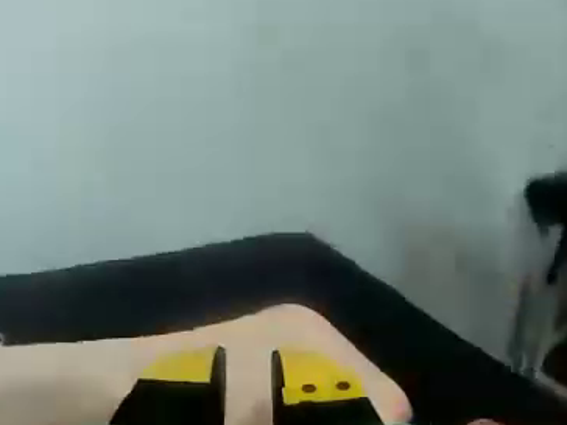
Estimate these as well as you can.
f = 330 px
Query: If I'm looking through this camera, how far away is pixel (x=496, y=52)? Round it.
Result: 65 cm
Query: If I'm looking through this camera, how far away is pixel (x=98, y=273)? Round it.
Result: 50 cm
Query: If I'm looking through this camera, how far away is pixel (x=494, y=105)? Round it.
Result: 67 cm
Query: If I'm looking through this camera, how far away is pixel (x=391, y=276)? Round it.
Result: 70 cm
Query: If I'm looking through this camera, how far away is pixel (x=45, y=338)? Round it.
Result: 26 cm
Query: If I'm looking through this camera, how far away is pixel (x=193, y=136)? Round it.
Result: 58 cm
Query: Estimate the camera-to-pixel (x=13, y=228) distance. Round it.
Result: 53 cm
